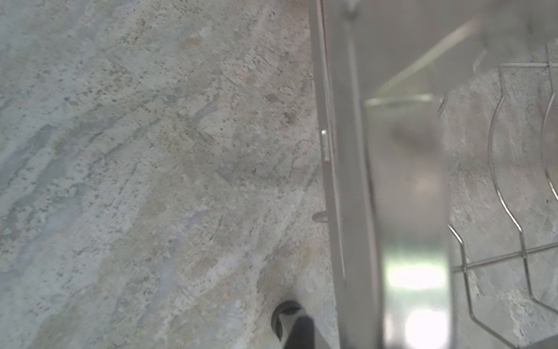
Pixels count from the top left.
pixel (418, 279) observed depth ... 5 cm
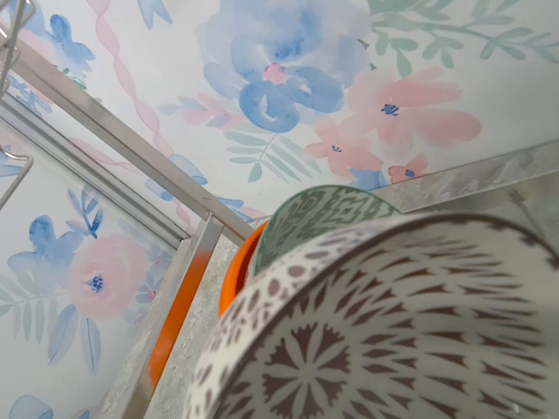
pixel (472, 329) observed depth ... 14 cm
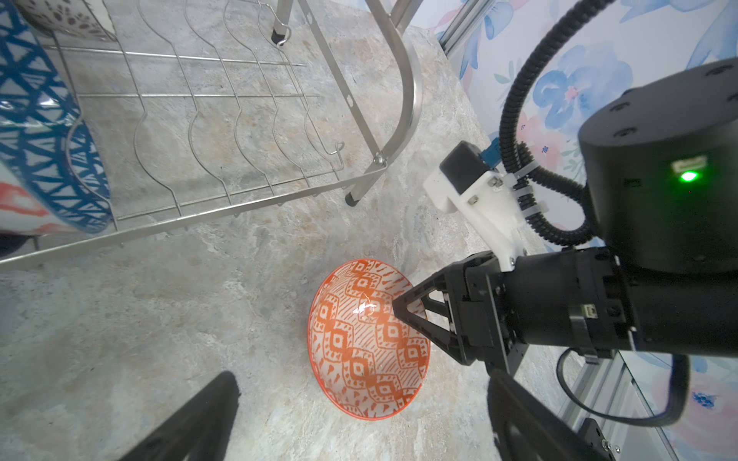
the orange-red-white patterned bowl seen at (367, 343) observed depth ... 25 cm
